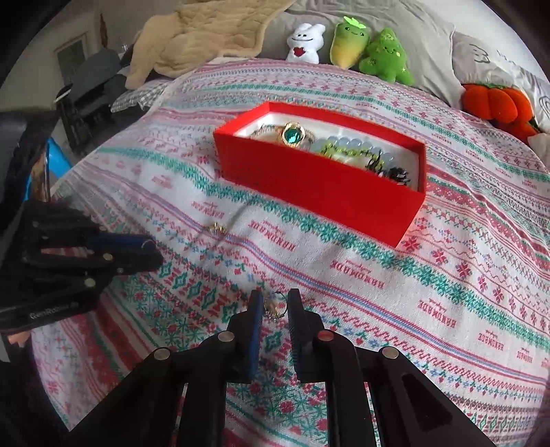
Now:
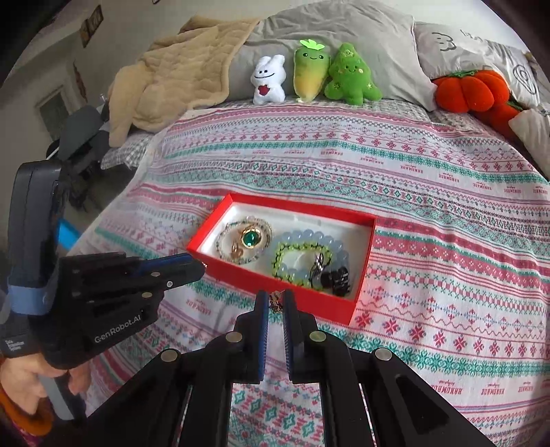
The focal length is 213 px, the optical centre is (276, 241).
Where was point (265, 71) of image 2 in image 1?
[304, 35]
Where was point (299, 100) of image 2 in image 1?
[334, 66]
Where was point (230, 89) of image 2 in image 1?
[263, 47]
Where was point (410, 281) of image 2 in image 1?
[450, 220]
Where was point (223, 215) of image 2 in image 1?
[258, 119]
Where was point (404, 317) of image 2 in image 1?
[450, 252]
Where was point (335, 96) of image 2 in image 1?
[368, 71]
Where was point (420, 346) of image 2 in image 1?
[468, 284]
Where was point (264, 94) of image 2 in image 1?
[298, 55]
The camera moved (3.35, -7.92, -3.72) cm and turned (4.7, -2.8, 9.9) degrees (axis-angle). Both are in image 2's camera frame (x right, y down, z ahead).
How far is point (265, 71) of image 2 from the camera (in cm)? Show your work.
Match in image 1: (304, 35)
Lens distortion: too large to triangulate
Estimated depth ≈ 49.8 cm
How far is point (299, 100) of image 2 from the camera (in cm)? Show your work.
Match in image 1: (334, 66)
Lens distortion: too large to triangulate
Estimated depth ≈ 52.6 cm
